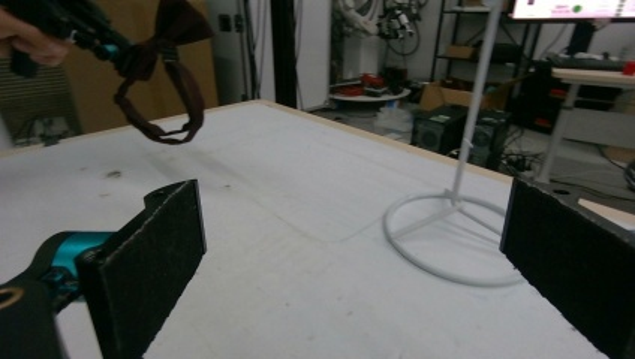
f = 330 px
Pixel (599, 75) lies at roughly 1.06 metres from the camera.
The z-distance from the camera to pixel (89, 114) is 1.73 metres.
In this image, the depth of pixel (189, 56) is roughly 1.95 metres.
Pixel (183, 42) appears at a camera distance of 0.33 metres.
Pixel (456, 33) has a depth from the camera of 3.13 metres.
Along the camera's viewing axis, pixel (566, 29) is 2.36 metres out.
In camera coordinates, pixel (319, 53) has a depth of 2.66 metres.
The actual distance between pixel (566, 29) and pixel (456, 33) is close to 0.96 metres.
